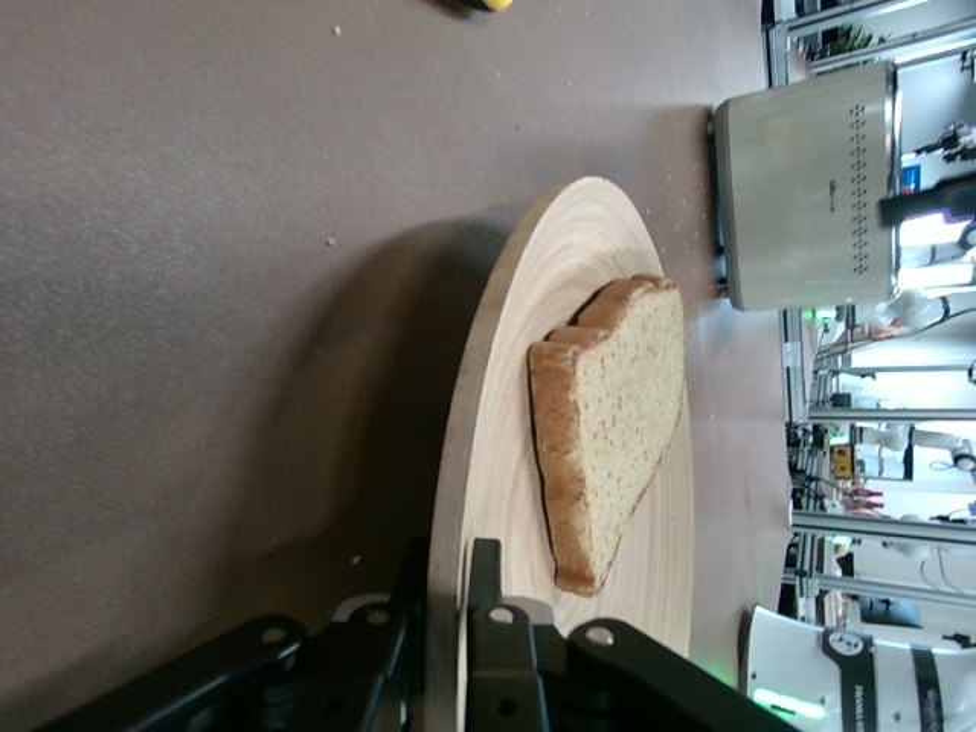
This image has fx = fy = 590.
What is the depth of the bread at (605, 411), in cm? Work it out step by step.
Physical size ~ 12.9 cm
Edge pixels: (605, 285), (605, 583)
Size in pixels = 583 - 285 = 298 px
Depth = focal length * physical size / size in pixels = 590 * 12.9 / 298 = 25.5 cm
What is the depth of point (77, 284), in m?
0.118
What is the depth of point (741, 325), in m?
0.840
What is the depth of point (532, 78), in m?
0.296
